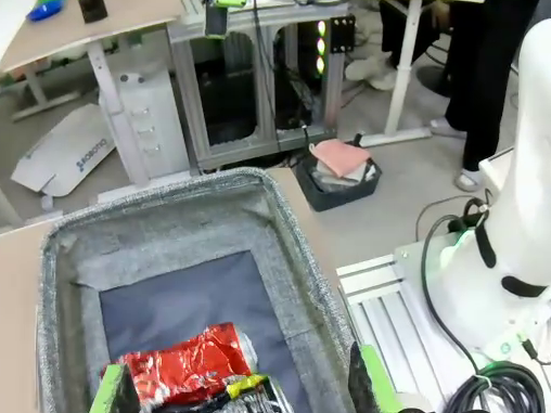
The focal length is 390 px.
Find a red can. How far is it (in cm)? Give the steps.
Position in the image: (188, 364)
Opposite edges: (180, 343), (200, 401)
Size in the image = √((200 - 180)² + (401 - 343)²) = 61 px
True size ≈ 4.9 cm
Depth = focal length · true size / size in the image = 390 · 4.9 / 61 = 31.3 cm
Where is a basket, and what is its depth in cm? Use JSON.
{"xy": [56, 321], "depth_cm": 30.3}
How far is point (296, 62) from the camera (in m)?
1.606
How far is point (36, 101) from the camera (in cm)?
219.4
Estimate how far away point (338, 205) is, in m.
1.527
